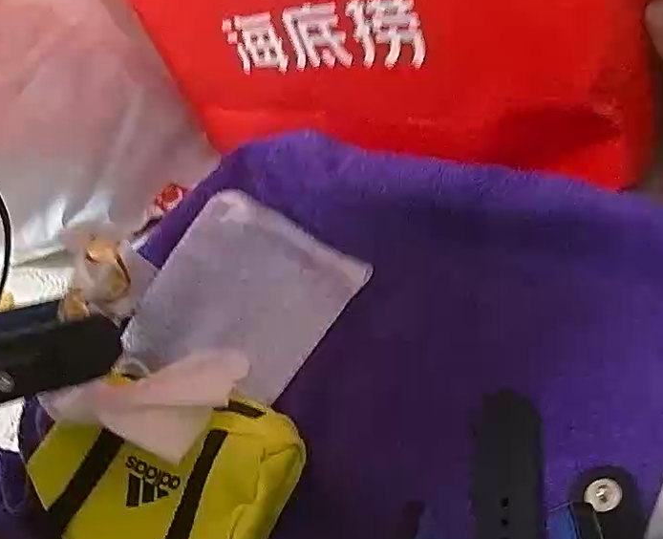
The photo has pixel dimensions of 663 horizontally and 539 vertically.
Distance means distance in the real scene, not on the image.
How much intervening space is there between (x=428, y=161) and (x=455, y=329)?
0.067 metres

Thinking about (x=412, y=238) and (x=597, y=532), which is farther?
(x=412, y=238)

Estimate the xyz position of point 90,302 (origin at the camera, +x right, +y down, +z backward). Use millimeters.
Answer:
(-78, 7, -178)

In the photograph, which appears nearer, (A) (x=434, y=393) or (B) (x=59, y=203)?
(A) (x=434, y=393)

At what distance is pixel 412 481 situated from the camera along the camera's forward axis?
0.583 feet

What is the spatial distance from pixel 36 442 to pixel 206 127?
0.184m

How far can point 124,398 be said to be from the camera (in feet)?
0.600

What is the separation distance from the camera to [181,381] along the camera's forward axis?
19.2 centimetres

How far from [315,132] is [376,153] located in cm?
3.4

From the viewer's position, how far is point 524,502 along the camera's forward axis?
15.7cm

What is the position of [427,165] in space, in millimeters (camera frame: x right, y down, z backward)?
(36, -40, -224)

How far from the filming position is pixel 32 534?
0.181 m

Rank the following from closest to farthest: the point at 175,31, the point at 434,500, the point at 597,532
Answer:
the point at 597,532 → the point at 434,500 → the point at 175,31

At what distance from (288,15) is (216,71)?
2.53 inches

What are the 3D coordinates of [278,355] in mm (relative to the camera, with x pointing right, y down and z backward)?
(-21, 32, -225)

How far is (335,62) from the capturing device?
0.725 ft

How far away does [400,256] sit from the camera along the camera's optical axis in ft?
0.768

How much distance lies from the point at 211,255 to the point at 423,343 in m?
0.104

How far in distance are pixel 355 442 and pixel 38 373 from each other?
107 millimetres

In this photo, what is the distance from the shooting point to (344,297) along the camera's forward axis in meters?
0.233

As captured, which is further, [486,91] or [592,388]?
[486,91]

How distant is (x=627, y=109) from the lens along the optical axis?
18.1 centimetres

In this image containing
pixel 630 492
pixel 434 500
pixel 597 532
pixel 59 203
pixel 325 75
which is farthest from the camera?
pixel 59 203
